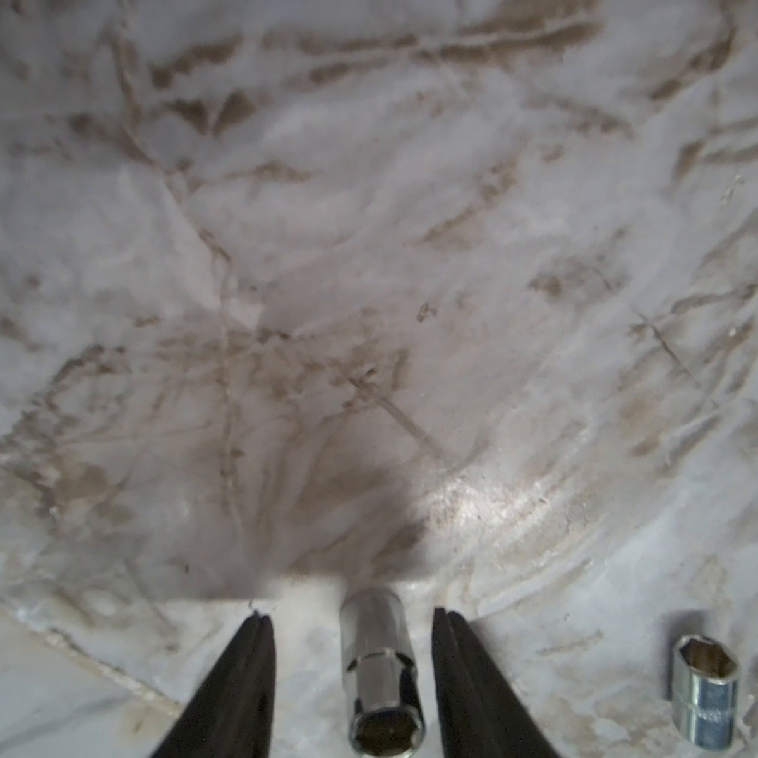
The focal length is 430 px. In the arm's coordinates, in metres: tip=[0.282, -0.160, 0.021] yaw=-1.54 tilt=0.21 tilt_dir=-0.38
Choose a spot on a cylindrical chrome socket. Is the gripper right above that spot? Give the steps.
Cylindrical chrome socket: at (380, 671)
Spot straight below the gripper: (357, 635)
Gap right in the image ≈ 0.004 m
Gap up in the image ≈ 0.000 m
Image right, in the arm's axes = (cos(yaw), sin(yaw)) = (cos(-1.54), sin(-1.54)) = (0.031, -1.000)
Image up, in the arm's axes = (-sin(yaw), cos(yaw)) = (1.000, 0.031)
Move = gap right × image right + gap up × image up = 0.004 × (0.031, -1.000) + 0.000 × (1.000, 0.031) = (0.000, -0.004) m
Goal = tip + move = (0.282, -0.160) + (0.000, -0.004) = (0.282, -0.164) m
Distance to move = √(0.000² + (-0.004)²) = 0.004 m
Lined up (within 0.02 m)? 0.004 < 0.02, so yes
